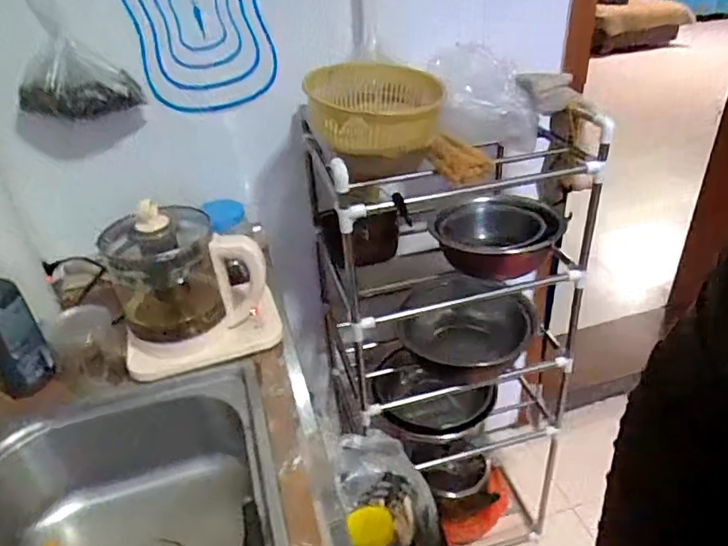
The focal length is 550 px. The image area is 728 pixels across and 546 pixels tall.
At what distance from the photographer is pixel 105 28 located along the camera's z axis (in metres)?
0.869

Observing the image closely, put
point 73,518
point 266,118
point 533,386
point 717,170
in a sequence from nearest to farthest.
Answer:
1. point 73,518
2. point 266,118
3. point 533,386
4. point 717,170

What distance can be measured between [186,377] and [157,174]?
48.4 cm

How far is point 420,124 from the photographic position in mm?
754

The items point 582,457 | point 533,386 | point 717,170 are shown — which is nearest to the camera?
point 533,386

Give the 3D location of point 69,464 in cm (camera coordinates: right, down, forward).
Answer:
(-40.5, 26.3, 76.9)

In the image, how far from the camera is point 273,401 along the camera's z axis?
2.511 ft

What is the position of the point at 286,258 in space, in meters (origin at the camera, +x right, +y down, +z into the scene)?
(-0.177, -0.033, 1.261)

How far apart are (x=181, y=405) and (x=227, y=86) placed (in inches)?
21.20

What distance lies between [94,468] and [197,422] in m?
0.151

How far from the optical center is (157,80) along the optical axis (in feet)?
3.070

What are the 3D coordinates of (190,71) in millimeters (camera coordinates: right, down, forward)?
(-293, -340, 939)

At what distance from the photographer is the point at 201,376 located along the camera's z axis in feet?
2.719

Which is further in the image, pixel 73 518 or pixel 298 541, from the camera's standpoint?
pixel 73 518

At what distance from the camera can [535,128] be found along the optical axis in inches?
36.31

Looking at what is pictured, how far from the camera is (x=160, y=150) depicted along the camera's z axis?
3.489ft

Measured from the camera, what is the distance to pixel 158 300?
32.72 inches

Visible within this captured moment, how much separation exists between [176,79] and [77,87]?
17.0 centimetres

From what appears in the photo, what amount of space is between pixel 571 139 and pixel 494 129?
0.153 m

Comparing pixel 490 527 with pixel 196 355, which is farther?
pixel 490 527

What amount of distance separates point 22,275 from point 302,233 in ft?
1.844

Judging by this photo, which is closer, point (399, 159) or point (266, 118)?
point (399, 159)

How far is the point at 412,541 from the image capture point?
0.781m
